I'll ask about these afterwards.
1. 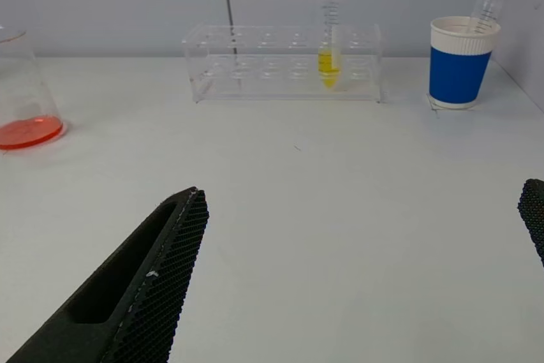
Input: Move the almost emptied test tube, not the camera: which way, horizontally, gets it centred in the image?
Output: Left
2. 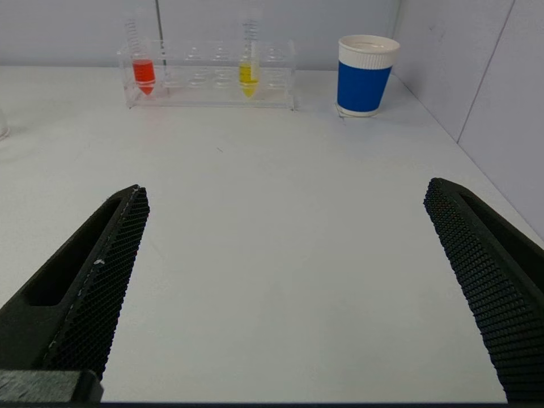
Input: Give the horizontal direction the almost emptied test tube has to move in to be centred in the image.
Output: Right
